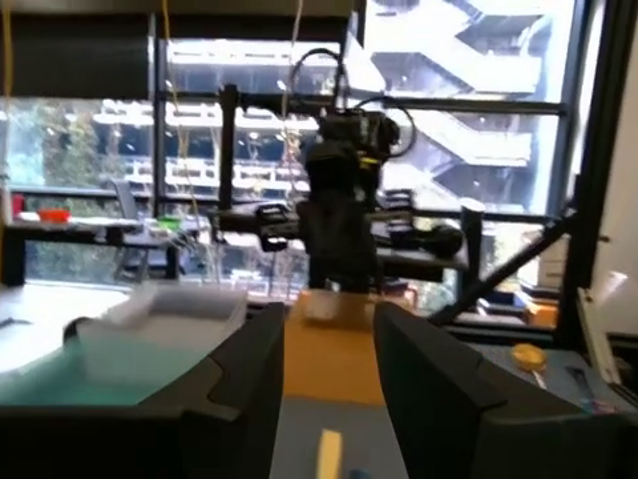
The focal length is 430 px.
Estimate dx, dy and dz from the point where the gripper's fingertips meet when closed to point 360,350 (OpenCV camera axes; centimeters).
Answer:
(6.2, 15.3, 56.7)

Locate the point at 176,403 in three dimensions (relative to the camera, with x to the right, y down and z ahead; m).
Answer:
(-0.020, 0.023, 0.057)

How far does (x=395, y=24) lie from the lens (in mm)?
3191

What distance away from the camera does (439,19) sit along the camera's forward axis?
124.92 inches

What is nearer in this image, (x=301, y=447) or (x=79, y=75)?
(x=301, y=447)

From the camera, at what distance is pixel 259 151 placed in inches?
120.74

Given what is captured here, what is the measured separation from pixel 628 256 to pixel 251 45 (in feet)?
9.744

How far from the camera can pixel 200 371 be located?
0.067 metres

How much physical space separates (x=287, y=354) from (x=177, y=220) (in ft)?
7.501

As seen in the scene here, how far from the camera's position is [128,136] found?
3343 millimetres

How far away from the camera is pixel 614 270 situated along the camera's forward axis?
3.008 m

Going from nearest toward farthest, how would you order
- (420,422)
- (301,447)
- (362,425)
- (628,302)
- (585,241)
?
(420,422), (301,447), (362,425), (585,241), (628,302)

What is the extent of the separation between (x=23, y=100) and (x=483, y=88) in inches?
139.83

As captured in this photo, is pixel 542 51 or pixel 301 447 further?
pixel 542 51

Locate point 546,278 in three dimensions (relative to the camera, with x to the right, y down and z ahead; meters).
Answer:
(1.624, 0.283, 3.186)

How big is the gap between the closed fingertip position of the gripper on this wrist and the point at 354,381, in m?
0.412

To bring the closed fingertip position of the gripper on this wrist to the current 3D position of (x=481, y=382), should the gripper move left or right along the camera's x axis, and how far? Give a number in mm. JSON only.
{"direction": "right", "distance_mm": 23}

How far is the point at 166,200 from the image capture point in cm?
344.6

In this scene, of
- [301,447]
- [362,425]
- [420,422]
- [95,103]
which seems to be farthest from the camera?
[95,103]

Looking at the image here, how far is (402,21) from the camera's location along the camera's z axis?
3185 mm

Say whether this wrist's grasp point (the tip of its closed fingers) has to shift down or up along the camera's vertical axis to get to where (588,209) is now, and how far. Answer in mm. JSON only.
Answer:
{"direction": "up", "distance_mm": 67}

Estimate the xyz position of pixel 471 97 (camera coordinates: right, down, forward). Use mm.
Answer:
(1116, -1044, 3267)

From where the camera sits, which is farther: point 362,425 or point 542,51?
point 542,51

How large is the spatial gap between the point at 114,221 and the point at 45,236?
1.138 feet

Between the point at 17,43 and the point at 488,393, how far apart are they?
4077 millimetres

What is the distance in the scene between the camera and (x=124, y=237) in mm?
2056

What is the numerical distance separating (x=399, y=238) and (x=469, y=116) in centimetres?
246.4
